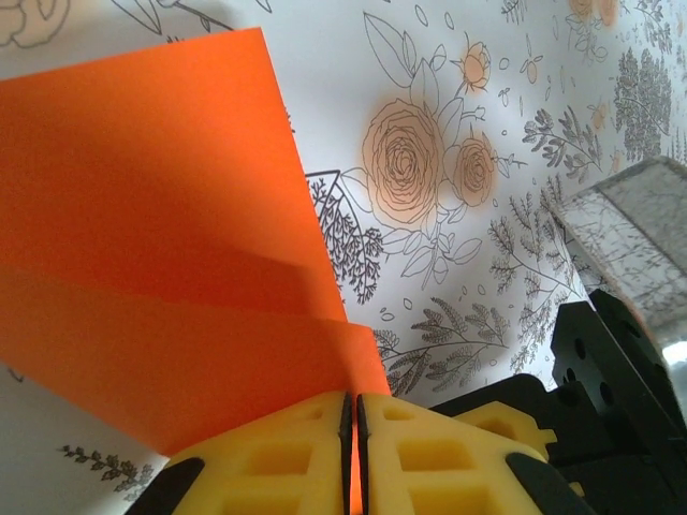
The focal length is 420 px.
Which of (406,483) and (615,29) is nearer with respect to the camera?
(406,483)

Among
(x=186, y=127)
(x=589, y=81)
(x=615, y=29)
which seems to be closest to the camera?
(x=186, y=127)

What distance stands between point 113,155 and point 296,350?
5.0cm

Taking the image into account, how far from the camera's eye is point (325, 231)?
0.115 meters

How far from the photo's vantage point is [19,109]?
0.208ft

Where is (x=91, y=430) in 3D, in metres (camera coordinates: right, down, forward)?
(-0.050, 0.033, 0.080)

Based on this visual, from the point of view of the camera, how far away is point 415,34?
0.133 metres

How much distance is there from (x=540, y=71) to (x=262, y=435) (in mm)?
198

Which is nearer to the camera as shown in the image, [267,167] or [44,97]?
[44,97]

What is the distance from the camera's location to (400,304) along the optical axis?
0.139 metres

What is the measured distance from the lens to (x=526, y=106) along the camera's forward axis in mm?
187

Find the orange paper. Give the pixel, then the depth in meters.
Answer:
[161, 215], 0.079 meters

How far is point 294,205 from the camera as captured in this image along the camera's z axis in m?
0.100

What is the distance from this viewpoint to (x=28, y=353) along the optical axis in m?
0.070

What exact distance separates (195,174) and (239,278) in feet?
0.078

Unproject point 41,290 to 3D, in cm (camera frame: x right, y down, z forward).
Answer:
(-4.9, 0.5, 6.6)

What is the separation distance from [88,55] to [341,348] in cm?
7.6

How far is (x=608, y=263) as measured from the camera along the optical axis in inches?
2.78
